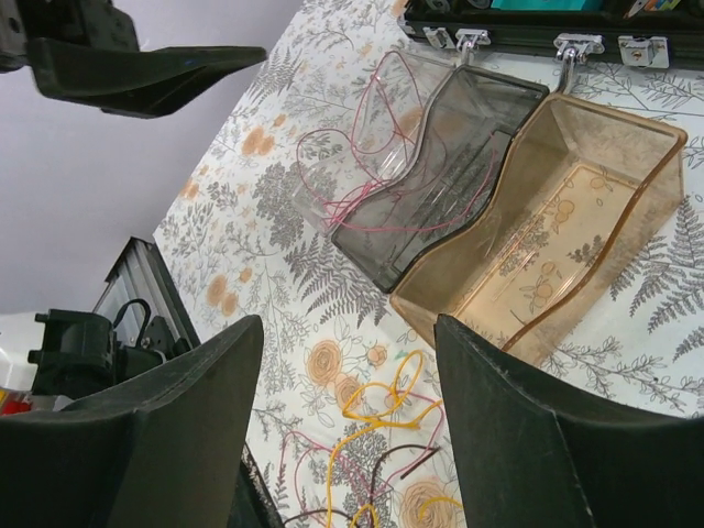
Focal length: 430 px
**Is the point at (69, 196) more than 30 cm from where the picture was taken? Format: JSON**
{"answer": true}

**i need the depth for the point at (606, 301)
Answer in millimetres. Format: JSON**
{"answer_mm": 256}

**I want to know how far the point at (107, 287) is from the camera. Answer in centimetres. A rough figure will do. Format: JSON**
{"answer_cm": 77}

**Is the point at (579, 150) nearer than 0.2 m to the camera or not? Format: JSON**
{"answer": false}

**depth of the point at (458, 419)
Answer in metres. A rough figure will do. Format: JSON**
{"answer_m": 0.12}

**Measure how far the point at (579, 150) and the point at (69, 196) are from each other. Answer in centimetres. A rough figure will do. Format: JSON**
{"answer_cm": 71}

